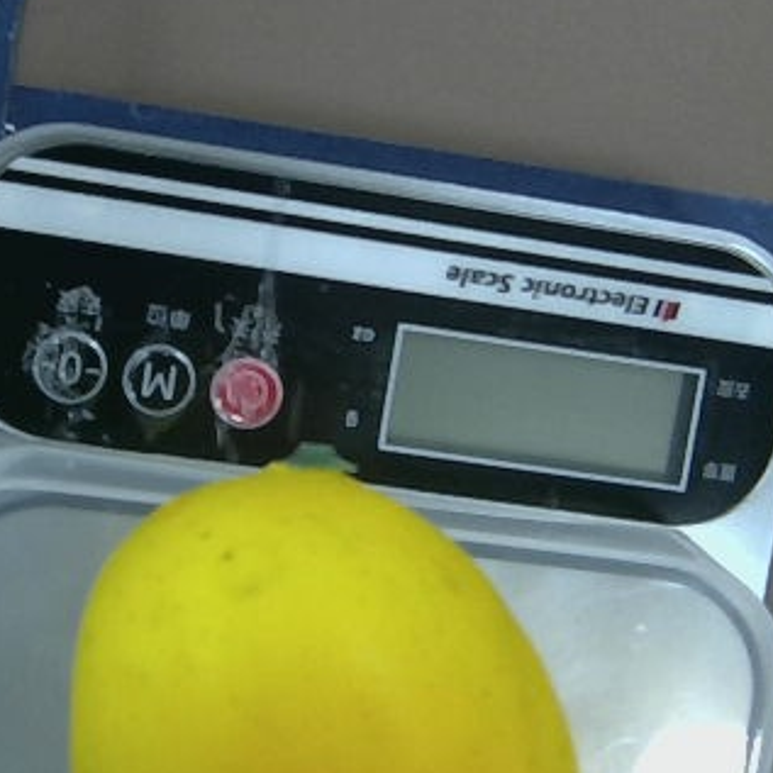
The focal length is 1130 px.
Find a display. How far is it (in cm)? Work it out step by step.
Location: (540, 408)
Edges: (388, 386), (692, 428)
Size in pixels = √((692 - 388)² + (428 - 386)²) = 307 px
Actual size ≈ 5.5 cm
Distance = focal length · actual size / size in pixels = 1130 · 5.5 / 307 = 20.2 cm
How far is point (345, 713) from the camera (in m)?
0.13
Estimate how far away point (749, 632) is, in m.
0.20
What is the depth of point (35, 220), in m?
0.19
